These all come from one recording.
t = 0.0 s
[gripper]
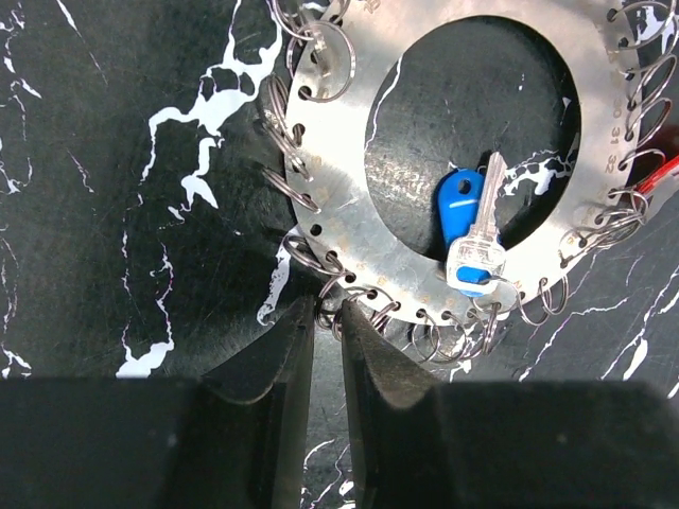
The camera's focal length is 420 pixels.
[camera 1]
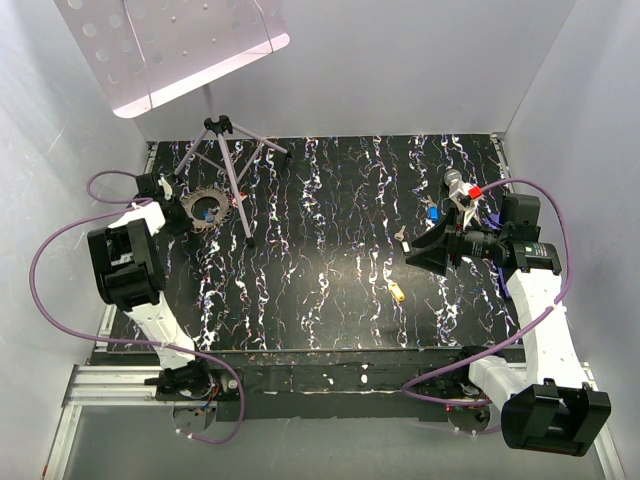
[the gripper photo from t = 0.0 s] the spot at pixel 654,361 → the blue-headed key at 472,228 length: 15.5 cm
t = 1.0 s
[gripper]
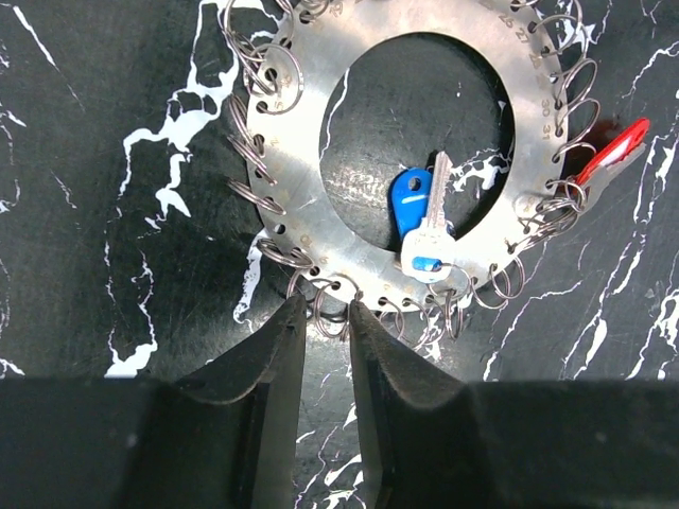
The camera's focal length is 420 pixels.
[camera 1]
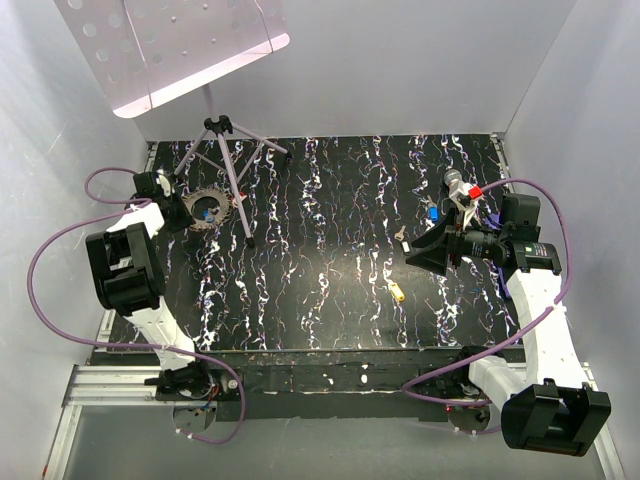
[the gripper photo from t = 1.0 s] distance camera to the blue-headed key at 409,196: 17.1 cm
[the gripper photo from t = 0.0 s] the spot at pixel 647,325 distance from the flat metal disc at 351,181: 18.2 cm
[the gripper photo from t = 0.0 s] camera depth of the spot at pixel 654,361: 22.3 cm
